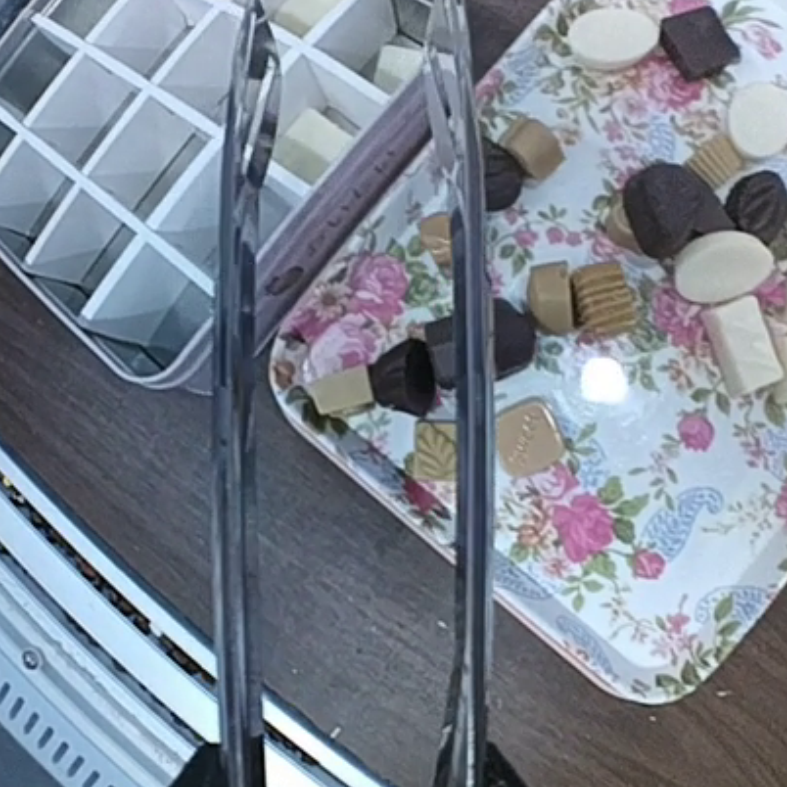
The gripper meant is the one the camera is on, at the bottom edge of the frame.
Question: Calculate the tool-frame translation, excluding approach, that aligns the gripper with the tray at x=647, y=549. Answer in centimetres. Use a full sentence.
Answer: The alignment correction needed for the tray at x=647, y=549 in the gripper's own frame is 11.7 centimetres right and 5.3 centimetres down.

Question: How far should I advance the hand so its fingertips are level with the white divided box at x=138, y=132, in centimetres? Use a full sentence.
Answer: Ignoring sideways offset, the white divided box is ahead of the fingertips along the gripper's pointing direction by 20.5 centimetres.

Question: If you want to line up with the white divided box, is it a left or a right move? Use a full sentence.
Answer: The white divided box lies to the gripper's left.

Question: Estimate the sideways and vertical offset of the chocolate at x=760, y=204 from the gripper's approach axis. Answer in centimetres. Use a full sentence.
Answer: To center the chocolate at x=760, y=204 on the tool axis, the gripper moves 15.9 centimetres right and 7.7 centimetres up.

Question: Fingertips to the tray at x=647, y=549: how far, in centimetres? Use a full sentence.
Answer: The gap between the jaw tips and the tray at x=647, y=549 is about 18.3 centimetres.

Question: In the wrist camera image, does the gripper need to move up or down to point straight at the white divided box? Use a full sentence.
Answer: For pointing at the white divided box, the required shift in the wrist image is up.

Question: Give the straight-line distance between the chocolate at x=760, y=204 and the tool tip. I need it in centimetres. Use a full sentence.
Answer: From the end effector fingertips to the chocolate at x=760, y=204 it is 23.9 centimetres.

